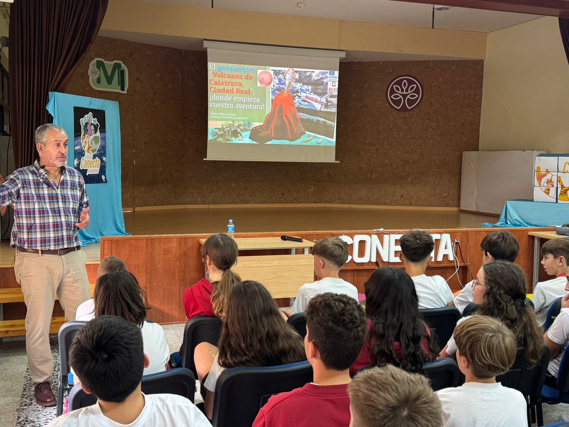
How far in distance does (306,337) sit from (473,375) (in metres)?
0.54

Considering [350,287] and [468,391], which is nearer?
[468,391]

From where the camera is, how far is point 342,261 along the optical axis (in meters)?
2.86

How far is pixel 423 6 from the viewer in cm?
833

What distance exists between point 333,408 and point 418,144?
1001 centimetres

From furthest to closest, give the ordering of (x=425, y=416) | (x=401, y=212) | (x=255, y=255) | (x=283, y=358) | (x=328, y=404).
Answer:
(x=401, y=212) → (x=255, y=255) → (x=283, y=358) → (x=328, y=404) → (x=425, y=416)

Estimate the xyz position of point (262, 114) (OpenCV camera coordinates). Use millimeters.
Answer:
(-359, -1638, 8674)

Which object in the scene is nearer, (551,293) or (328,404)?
(328,404)

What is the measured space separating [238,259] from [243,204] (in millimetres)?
6205

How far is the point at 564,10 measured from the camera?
15.8 feet

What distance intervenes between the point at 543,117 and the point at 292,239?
249 inches

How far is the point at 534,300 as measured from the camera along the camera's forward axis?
122 inches

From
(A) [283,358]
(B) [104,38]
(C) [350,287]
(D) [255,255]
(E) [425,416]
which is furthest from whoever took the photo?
(B) [104,38]

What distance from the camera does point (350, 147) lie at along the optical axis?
1088cm

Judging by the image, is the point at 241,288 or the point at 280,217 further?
the point at 280,217

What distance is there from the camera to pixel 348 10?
857 cm

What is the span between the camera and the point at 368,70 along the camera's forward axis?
10.6m

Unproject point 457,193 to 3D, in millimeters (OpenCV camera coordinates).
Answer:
(3557, -413, 10886)

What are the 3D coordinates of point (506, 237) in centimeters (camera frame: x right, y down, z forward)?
(141, 15, 338)

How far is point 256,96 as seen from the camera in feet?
28.3

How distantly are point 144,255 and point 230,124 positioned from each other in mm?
4482

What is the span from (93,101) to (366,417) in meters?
5.82

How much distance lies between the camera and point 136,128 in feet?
29.9
